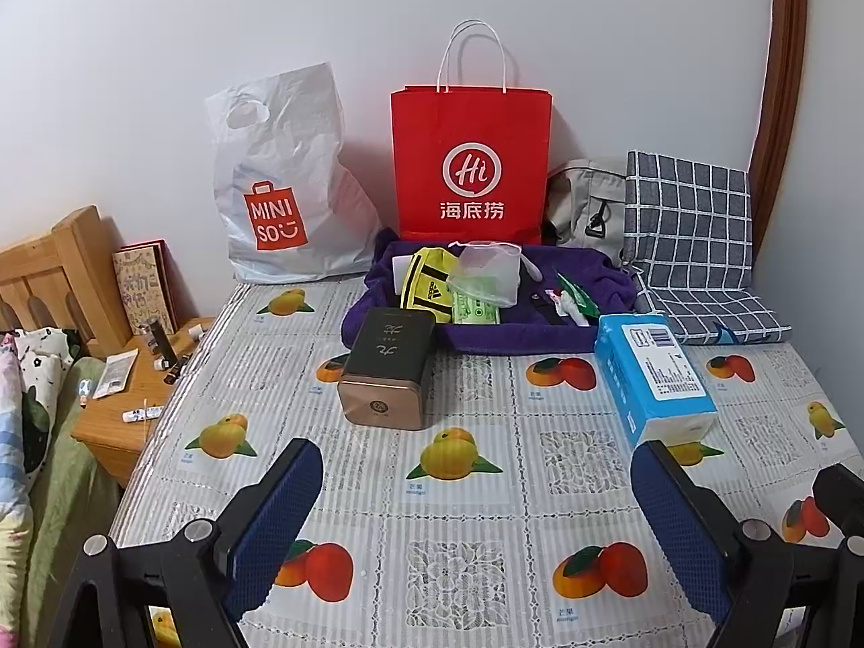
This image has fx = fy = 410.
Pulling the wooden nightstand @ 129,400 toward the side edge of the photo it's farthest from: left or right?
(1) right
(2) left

1

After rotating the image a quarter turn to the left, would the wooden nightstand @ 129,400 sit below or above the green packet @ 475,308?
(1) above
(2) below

2

